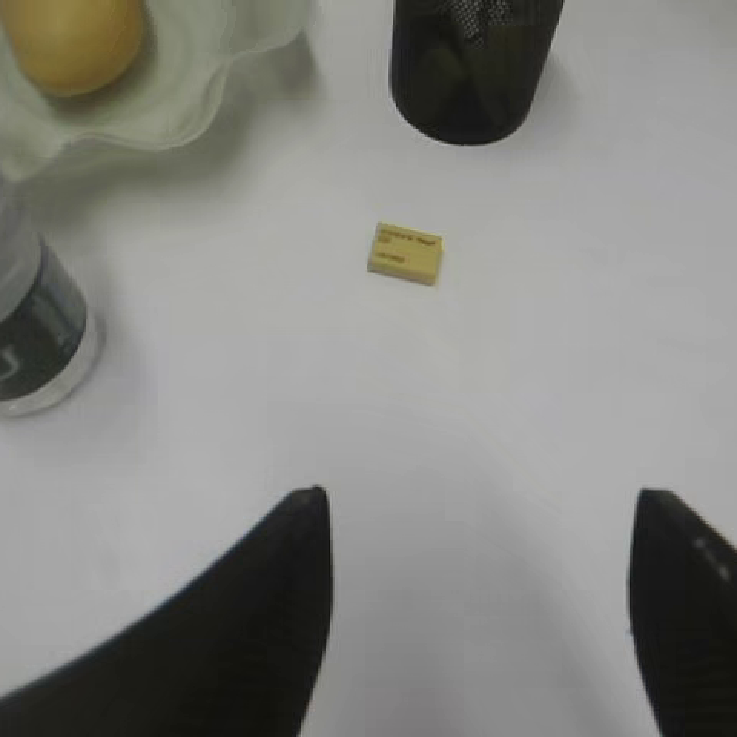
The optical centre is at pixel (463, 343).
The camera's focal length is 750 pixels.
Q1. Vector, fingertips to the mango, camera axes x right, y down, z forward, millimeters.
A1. -171, -165, 206

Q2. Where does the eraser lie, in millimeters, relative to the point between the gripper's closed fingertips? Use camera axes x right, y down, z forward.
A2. -29, -74, 223

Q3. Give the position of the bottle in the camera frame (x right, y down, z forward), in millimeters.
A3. -147, -6, 252

